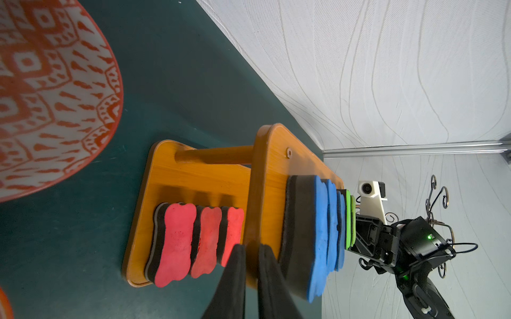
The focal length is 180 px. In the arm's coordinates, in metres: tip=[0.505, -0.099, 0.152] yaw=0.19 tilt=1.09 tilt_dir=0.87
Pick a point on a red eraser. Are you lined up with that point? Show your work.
Red eraser: at (206, 224)
Spot straight below the gripper: (135, 222)
Gap right in the image ≈ 0.067 m
Gap up in the image ≈ -0.011 m
Image right, in the arm's axes = (cos(yaw), sin(yaw)) = (cos(0.19), sin(0.19)) = (0.982, 0.189)
Image up, in the arm's axes = (-sin(yaw), cos(yaw)) = (-0.189, 0.982)
Move = gap right · image right + gap up · image up = 0.067 · (0.982, 0.189) + (-0.011) · (-0.189, 0.982) = (0.068, 0.002) m
Goal = tip + move = (0.505, -0.099) + (0.068, 0.002) = (0.573, -0.097) m
Length of the move = √(0.068² + 0.002²) = 0.068 m
Lined up (within 0.02 m)? 0.068 ≥ 0.02, so no
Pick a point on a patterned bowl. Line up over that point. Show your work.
Patterned bowl: at (61, 83)
Spot straight below the gripper: (135, 222)
Gap right in the image ≈ -0.061 m
Gap up in the image ≈ 0.098 m
Image right, in the arm's axes = (cos(yaw), sin(yaw)) = (cos(0.19), sin(0.19)) = (0.982, 0.189)
Image up, in the arm's axes = (-sin(yaw), cos(yaw)) = (-0.189, 0.982)
Move = gap right · image right + gap up · image up = -0.061 · (0.982, 0.189) + 0.098 · (-0.189, 0.982) = (-0.078, 0.085) m
Goal = tip + move = (0.505, -0.099) + (-0.078, 0.085) = (0.427, -0.014) m
Length of the move = √((-0.078)² + 0.085²) = 0.115 m
Lined up before moving (within 0.02 m)? 0.115 ≥ 0.02, so no
